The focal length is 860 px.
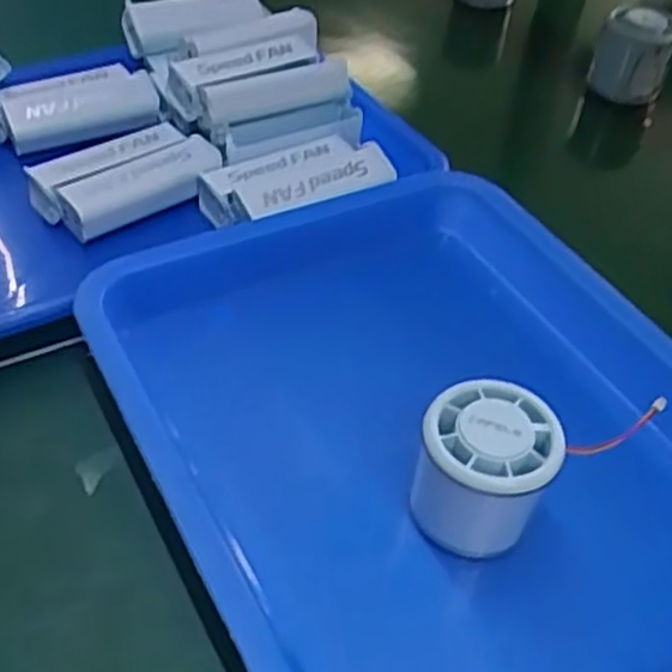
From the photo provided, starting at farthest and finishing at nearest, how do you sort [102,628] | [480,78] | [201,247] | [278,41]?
[480,78]
[278,41]
[201,247]
[102,628]

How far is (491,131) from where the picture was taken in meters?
1.06

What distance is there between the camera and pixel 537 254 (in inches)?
19.95

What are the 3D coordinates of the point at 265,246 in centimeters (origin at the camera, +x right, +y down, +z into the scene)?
(-4.0, -5.1, 48.6)

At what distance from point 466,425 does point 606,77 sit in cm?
46.0

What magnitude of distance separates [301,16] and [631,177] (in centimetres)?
51.2

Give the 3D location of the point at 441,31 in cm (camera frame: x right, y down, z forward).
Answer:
(10.2, -29.5, 84.2)

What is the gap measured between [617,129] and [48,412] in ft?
1.66

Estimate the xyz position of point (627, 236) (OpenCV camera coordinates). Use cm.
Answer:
(34.9, -11.9, 104.4)

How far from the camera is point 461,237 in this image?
21.15 inches

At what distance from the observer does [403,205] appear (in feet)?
1.70

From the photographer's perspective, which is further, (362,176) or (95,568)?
(362,176)

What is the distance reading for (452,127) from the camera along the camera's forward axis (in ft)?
3.38

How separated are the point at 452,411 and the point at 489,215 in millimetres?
196

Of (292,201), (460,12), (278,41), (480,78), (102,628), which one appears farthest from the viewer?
(480,78)

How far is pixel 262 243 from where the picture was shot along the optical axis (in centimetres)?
48.5

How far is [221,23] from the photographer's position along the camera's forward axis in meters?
0.63

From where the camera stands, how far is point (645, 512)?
0.41 metres

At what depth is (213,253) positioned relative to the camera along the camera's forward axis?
0.47 metres

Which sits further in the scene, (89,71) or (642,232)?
(642,232)

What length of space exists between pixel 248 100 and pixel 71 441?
0.826 feet

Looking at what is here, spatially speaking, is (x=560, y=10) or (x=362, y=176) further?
(x=560, y=10)

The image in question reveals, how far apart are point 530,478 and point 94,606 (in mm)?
189
